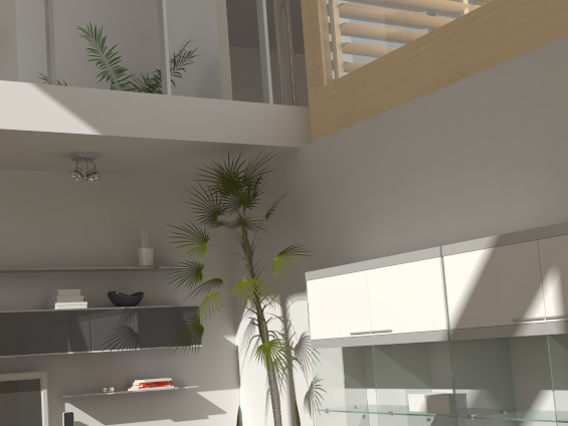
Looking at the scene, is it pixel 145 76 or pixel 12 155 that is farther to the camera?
pixel 145 76

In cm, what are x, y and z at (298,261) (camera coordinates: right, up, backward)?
(10, -35, -637)

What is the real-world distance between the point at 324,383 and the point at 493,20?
91.6 inches

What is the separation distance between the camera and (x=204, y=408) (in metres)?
6.83

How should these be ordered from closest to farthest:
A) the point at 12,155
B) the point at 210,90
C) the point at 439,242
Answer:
the point at 439,242, the point at 12,155, the point at 210,90

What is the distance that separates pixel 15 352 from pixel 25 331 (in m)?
0.16

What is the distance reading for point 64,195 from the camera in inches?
256

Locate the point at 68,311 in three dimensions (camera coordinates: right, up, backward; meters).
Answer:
(-1.49, -0.69, -6.06)

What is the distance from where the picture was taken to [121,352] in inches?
257

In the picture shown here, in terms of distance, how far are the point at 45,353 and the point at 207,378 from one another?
1447 millimetres

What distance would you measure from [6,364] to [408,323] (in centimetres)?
293

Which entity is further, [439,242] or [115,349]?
[115,349]

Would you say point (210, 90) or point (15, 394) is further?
point (210, 90)

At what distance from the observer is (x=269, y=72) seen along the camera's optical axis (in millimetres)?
6399

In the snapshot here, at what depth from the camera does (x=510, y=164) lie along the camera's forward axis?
476 centimetres

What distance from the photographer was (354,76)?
604 cm

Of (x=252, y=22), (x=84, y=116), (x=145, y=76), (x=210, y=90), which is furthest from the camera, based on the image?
(x=252, y=22)

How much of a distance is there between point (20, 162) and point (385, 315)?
9.23 feet

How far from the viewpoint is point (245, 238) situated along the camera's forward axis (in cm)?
616

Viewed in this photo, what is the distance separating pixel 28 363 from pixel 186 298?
1220 mm

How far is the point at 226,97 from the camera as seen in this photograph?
7.48m

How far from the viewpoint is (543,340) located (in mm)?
4548

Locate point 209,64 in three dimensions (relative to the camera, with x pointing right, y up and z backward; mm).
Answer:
(-640, 1268, -7658)
